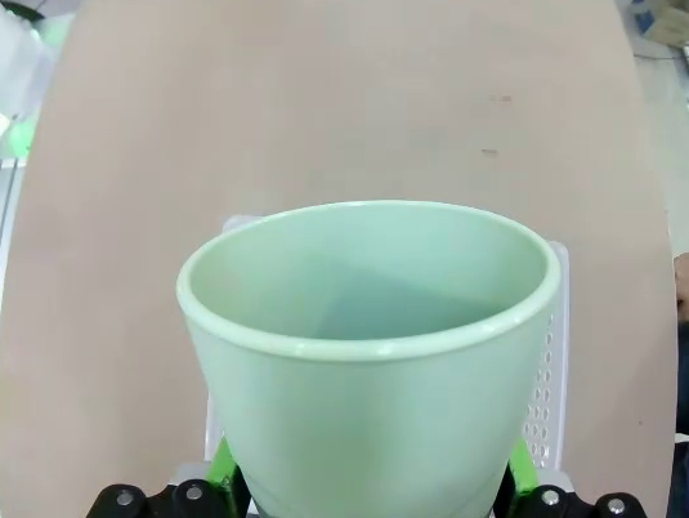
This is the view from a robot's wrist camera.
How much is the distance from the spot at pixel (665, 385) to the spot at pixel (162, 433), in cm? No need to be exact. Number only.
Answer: 42
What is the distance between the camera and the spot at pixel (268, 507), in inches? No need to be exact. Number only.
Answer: 4
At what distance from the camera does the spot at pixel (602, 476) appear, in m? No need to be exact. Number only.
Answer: 0.31
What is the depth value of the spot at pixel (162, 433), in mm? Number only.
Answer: 307
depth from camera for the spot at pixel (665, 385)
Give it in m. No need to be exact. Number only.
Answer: 0.33
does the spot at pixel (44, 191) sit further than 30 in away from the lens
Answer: nope
